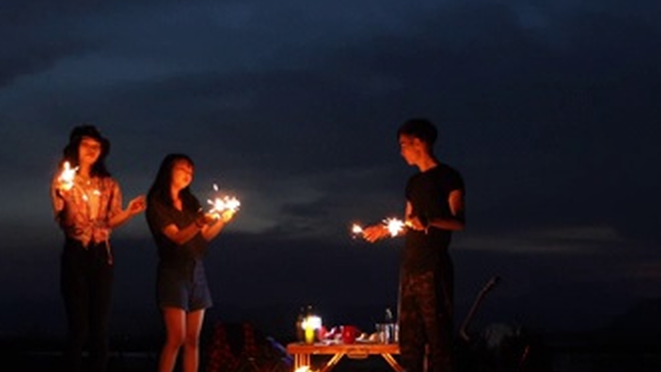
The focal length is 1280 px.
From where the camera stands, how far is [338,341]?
9.87 m

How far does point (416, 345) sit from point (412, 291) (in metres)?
0.43

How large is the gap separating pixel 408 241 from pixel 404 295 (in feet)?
1.35

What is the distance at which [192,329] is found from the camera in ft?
33.3

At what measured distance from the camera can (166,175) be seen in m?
10.1

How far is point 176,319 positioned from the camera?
32.6ft

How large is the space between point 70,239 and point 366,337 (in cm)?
245

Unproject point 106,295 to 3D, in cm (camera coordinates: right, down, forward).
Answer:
(-177, 86, 1009)

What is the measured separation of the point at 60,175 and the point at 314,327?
227 cm

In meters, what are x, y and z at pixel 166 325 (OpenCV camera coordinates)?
(-1.28, 1.08, 9.95)

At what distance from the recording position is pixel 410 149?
962 centimetres

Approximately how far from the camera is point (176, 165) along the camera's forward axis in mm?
10056

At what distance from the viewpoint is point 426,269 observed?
9.56 meters

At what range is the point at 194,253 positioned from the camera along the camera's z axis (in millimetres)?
10096

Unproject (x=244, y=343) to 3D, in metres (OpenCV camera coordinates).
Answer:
(-0.79, 1.43, 11.67)

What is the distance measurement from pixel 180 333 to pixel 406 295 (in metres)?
1.81

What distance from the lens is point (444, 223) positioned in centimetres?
944
